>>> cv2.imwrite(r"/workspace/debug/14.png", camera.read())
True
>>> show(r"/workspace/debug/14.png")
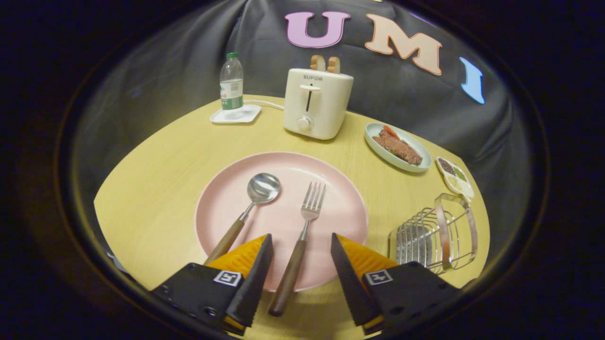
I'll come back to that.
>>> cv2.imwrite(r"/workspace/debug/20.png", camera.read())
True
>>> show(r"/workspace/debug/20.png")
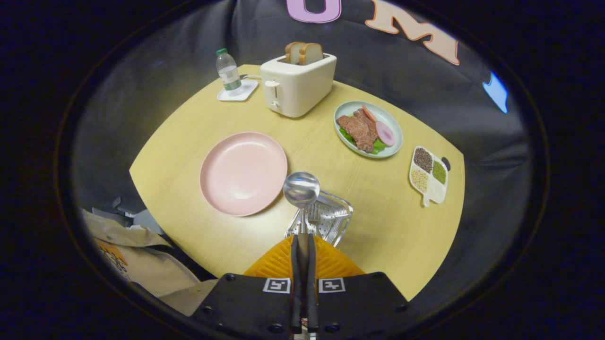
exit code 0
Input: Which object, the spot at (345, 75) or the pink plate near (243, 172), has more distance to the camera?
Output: the spot at (345, 75)
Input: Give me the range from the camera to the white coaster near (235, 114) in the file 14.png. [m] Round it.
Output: 0.36 meters from the camera.
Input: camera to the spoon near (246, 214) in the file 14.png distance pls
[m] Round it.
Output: I'd say 0.16 meters.
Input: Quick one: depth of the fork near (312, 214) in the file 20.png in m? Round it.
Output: It's about 0.30 meters away.
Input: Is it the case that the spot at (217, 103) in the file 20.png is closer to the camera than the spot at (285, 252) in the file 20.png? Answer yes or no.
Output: no
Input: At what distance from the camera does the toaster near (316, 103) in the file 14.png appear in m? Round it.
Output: 0.26 meters or so.
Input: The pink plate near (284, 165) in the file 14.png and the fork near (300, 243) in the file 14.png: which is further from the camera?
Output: I think the pink plate.
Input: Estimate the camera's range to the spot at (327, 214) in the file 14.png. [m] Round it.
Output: Approximately 0.20 meters.
